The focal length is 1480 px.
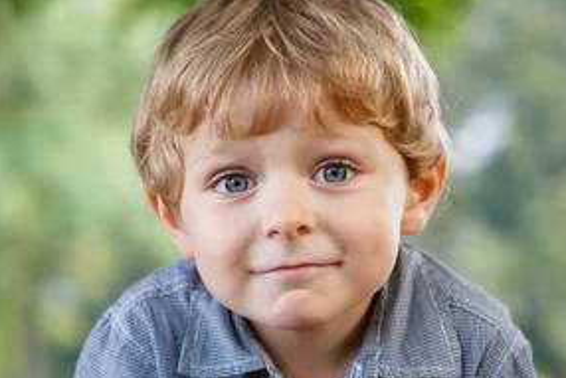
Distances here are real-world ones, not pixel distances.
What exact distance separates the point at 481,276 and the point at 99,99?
5.94 meters

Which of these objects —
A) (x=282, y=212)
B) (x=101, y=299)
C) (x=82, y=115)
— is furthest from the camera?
(x=101, y=299)

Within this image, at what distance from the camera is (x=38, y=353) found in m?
21.3

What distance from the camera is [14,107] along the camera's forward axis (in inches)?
667

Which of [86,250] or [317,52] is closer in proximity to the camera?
[317,52]

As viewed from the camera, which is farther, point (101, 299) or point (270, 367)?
point (101, 299)

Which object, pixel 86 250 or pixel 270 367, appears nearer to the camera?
pixel 270 367

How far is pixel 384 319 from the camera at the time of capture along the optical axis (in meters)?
1.96

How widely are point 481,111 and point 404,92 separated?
19465 mm

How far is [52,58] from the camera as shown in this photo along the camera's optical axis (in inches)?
652

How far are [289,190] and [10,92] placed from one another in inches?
621

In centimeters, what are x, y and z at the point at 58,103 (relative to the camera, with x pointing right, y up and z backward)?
(-252, 96, -1648)

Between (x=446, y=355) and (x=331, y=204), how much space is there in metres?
0.30

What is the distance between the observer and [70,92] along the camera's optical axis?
16589 millimetres

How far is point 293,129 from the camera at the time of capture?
1766 millimetres

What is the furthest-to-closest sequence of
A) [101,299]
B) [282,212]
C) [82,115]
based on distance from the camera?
[101,299], [82,115], [282,212]

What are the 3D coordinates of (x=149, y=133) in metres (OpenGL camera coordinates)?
(-0.17, 0.07, -1.91)

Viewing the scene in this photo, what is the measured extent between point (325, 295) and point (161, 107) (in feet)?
1.03

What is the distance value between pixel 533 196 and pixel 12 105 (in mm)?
7633

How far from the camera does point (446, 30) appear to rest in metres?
5.59

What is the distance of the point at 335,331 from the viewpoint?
6.41ft

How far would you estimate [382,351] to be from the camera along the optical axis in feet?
6.31

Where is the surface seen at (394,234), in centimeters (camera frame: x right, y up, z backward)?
(14, -6, -183)
